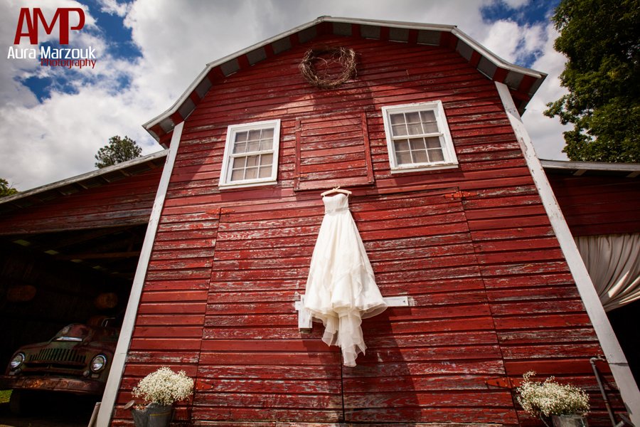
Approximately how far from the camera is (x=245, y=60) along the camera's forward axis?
21.8 ft

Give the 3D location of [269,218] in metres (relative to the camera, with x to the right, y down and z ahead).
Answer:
(-0.90, 0.08, 5.09)

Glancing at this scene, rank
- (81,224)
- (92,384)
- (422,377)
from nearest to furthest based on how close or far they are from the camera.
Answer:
(422,377), (92,384), (81,224)

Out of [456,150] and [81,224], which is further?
[81,224]

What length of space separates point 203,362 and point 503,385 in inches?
164

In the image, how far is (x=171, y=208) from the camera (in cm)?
549

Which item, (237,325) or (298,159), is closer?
(237,325)

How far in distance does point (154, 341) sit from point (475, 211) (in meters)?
5.55

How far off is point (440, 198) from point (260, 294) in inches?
133

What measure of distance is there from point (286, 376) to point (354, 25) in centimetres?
708

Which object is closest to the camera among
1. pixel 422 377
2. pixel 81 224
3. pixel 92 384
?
pixel 422 377

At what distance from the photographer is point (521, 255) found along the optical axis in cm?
421

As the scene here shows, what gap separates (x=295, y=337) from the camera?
4199 mm

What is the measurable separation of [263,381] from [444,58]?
22.4 feet

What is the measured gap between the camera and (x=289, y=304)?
174 inches

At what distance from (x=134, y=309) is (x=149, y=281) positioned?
48 cm

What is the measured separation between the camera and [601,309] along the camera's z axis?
375 centimetres

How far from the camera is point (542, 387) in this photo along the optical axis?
10.8 ft

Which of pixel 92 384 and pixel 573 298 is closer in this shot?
pixel 573 298

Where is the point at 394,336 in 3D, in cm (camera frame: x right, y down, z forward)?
(106, 176, 403)

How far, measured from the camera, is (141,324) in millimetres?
4625

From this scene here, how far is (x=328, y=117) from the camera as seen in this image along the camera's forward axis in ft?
18.9

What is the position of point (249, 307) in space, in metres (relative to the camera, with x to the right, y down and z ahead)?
(-1.13, 1.50, 4.52)
